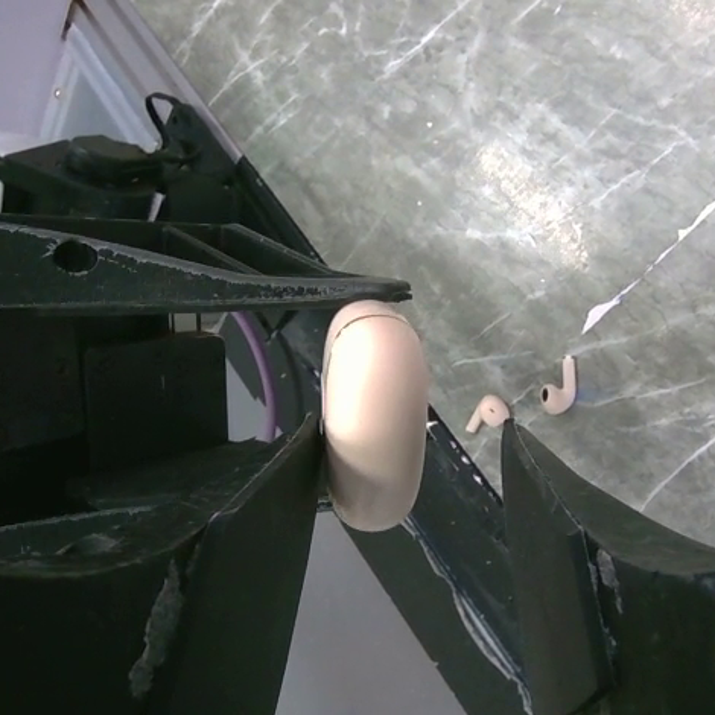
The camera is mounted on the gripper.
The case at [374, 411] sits 2 centimeters from the gripper's fingertips.
